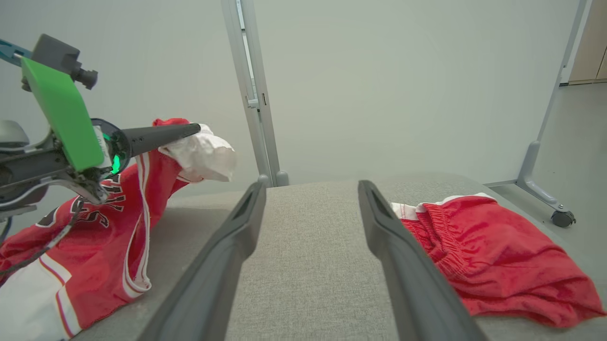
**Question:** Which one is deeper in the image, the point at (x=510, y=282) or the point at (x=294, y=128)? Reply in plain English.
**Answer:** Of the point at (x=294, y=128) and the point at (x=510, y=282), the one with the larger depth is the point at (x=294, y=128).

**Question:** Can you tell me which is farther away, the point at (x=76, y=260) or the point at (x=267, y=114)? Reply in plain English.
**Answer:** Of the point at (x=76, y=260) and the point at (x=267, y=114), the camera is farther from the point at (x=267, y=114).

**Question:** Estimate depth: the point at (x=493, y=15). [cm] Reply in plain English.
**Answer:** Along the camera's viewing axis, the point at (x=493, y=15) is 60.2 cm out.

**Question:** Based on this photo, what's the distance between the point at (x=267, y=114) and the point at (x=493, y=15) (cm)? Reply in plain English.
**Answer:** The distance from the point at (x=267, y=114) to the point at (x=493, y=15) is 67.5 cm.

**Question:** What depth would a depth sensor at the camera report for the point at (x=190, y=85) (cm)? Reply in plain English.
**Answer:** From the lens, the point at (x=190, y=85) is about 62.6 cm away.

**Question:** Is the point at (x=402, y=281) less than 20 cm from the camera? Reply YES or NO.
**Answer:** YES.

